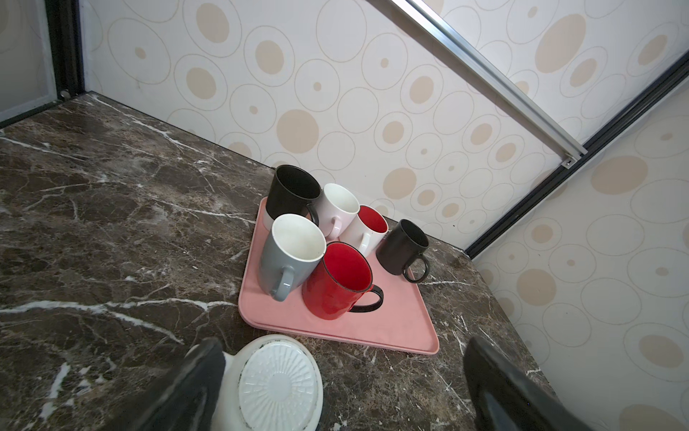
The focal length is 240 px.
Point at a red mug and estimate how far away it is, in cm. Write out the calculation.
Pixel: (348, 267)
Edges: (304, 300), (370, 267)
Span in pixels = sqrt((370 - 304)^2 + (300 - 267)^2) = 74 px
True span: about 11.4 cm
Depth = focal length * true span / span in pixels = 240 * 11.4 / 74 = 37.0 cm
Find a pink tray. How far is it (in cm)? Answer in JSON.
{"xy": [398, 327], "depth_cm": 45.3}
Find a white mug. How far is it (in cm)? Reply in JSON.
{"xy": [364, 232], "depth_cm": 48.7}
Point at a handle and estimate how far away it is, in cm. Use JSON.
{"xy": [360, 309], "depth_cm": 39.5}
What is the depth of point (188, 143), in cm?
51.1
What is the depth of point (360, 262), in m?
0.399
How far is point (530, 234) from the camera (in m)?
0.789
